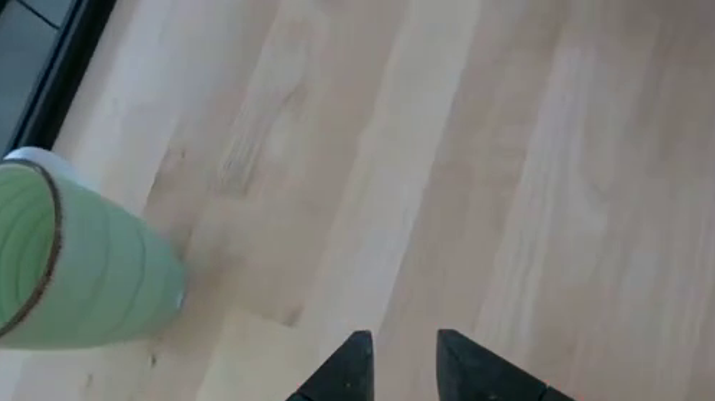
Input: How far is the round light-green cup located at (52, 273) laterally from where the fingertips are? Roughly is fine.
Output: 14 cm to the left
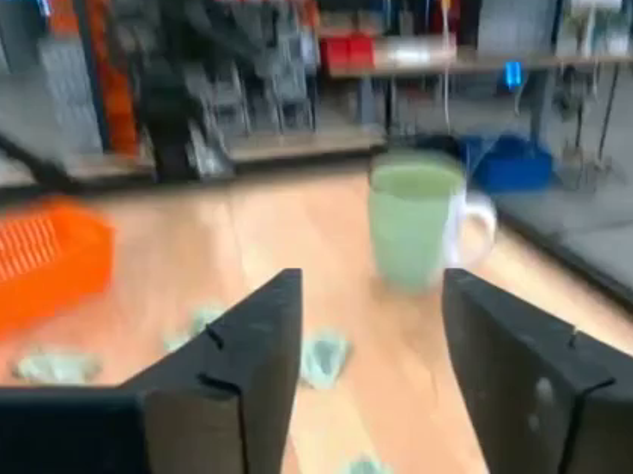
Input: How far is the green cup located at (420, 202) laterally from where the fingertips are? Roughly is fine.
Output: 7 cm to the right
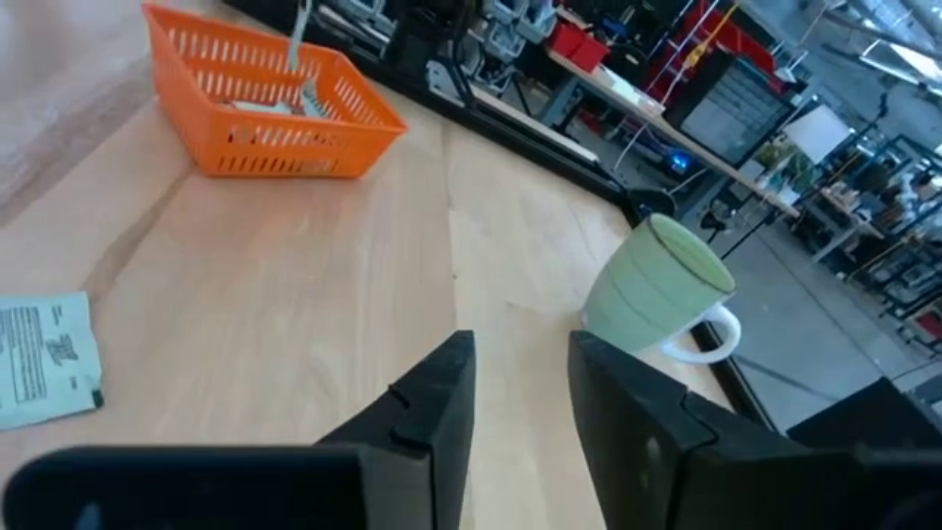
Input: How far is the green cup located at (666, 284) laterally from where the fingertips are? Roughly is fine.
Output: 13 cm to the right
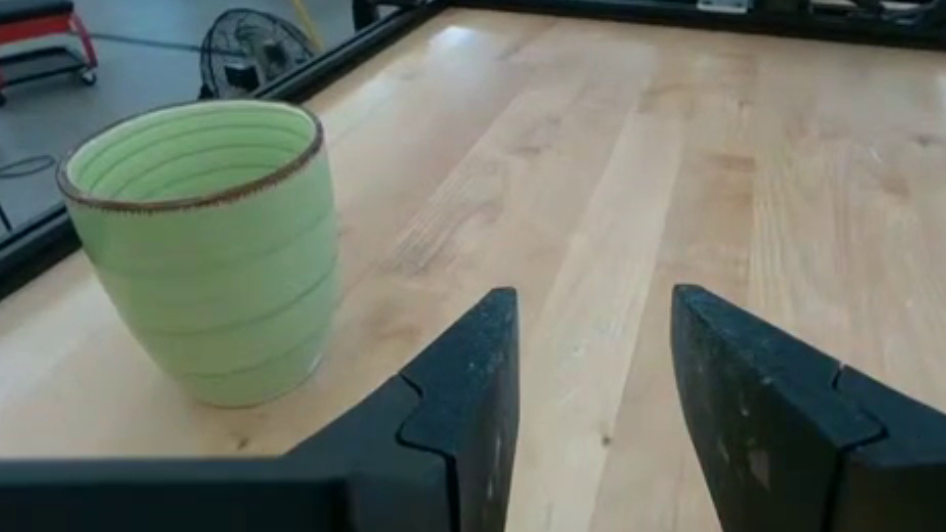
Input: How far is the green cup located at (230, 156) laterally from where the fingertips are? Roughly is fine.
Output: 14 cm to the left
